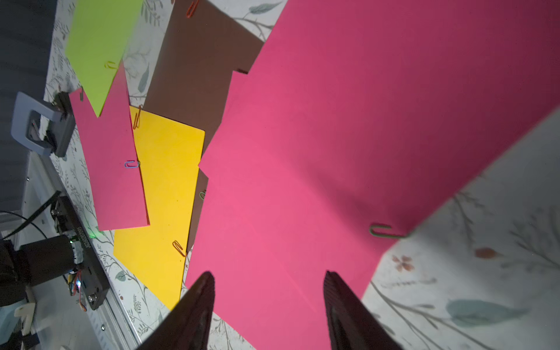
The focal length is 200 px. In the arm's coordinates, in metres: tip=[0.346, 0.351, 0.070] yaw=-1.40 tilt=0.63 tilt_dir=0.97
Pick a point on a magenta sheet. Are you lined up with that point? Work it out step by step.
Magenta sheet: at (302, 181)
Where the gripper would land, going straight down: (307, 243)
Offset right in the image ≈ -0.004 m
Offset up in the image ≈ 0.042 m
Image right, in the arm's axes = (cos(yaw), sin(yaw)) = (cos(-1.40), sin(-1.40)) = (0.170, -0.985)
Image up, in the arm's axes = (-sin(yaw), cos(yaw)) = (0.985, 0.170)
Move = offset right * image right + offset up * image up = -0.004 * (0.170, -0.985) + 0.042 * (0.985, 0.170) = (0.041, 0.011) m
Target = tip + move = (0.346, 0.351) + (0.041, 0.011) = (0.387, 0.362) m
Length of the move = sqrt(0.041^2 + 0.011^2) = 0.042 m
Lined up (within 0.02 m)? 0.042 >= 0.02, so no
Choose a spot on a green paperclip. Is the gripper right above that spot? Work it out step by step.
Green paperclip: at (385, 231)
Where the gripper would land, going straight down: (307, 243)
Offset right in the image ≈ 0.050 m
Offset up in the image ≈ 0.017 m
Image right, in the arm's axes = (cos(yaw), sin(yaw)) = (cos(-1.40), sin(-1.40)) = (0.170, -0.985)
Image up, in the arm's axes = (-sin(yaw), cos(yaw)) = (0.985, 0.170)
Move = offset right * image right + offset up * image up = 0.050 * (0.170, -0.985) + 0.017 * (0.985, 0.170) = (0.025, -0.046) m
Target = tip + move = (0.346, 0.351) + (0.025, -0.046) = (0.371, 0.305) m
Length of the move = sqrt(0.025^2 + (-0.046)^2) = 0.052 m
Lined up (within 0.02 m)? 0.052 >= 0.02, so no
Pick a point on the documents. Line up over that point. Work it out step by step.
Documents: at (164, 197)
Where the gripper would land, going straight down: (307, 243)
Offset right in the image ≈ -0.171 m
Offset up in the image ≈ 0.017 m
Image right, in the arm's axes = (cos(yaw), sin(yaw)) = (cos(-1.40), sin(-1.40)) = (0.170, -0.985)
Image up, in the arm's axes = (-sin(yaw), cos(yaw)) = (0.985, 0.170)
Move = offset right * image right + offset up * image up = -0.171 * (0.170, -0.985) + 0.017 * (0.985, 0.170) = (-0.012, 0.171) m
Target = tip + move = (0.346, 0.351) + (-0.012, 0.171) = (0.334, 0.522) m
Length of the move = sqrt((-0.012)^2 + 0.171^2) = 0.171 m
Lined up already (within 0.02 m)? 0.171 >= 0.02, so no
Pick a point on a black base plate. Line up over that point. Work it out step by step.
Black base plate: at (91, 266)
Where the gripper would land, going straight down: (307, 243)
Offset right in the image ≈ -0.361 m
Offset up in the image ≈ -0.104 m
Image right, in the arm's axes = (cos(yaw), sin(yaw)) = (cos(-1.40), sin(-1.40)) = (0.170, -0.985)
Image up, in the arm's axes = (-sin(yaw), cos(yaw)) = (0.985, 0.170)
Move = offset right * image right + offset up * image up = -0.361 * (0.170, -0.985) + (-0.104) * (0.985, 0.170) = (-0.164, 0.338) m
Target = tip + move = (0.346, 0.351) + (-0.164, 0.338) = (0.182, 0.689) m
Length of the move = sqrt((-0.164)^2 + 0.338^2) = 0.376 m
Lined up already (within 0.02 m)? 0.376 >= 0.02, so no
